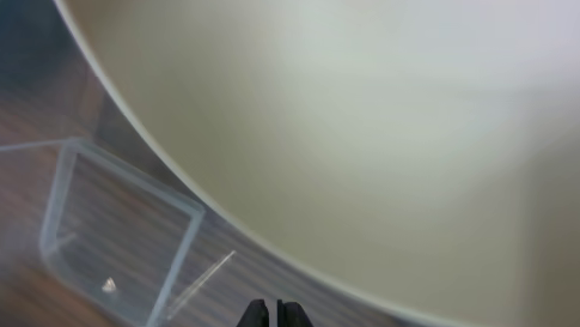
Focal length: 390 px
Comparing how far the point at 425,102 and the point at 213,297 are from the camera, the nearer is the point at 425,102.
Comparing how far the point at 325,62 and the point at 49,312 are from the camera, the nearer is the point at 325,62.
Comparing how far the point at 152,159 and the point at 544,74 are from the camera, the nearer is the point at 544,74.
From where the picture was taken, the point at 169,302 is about 18.9 centimetres away.
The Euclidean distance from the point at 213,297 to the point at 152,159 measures 7.1 centimetres.
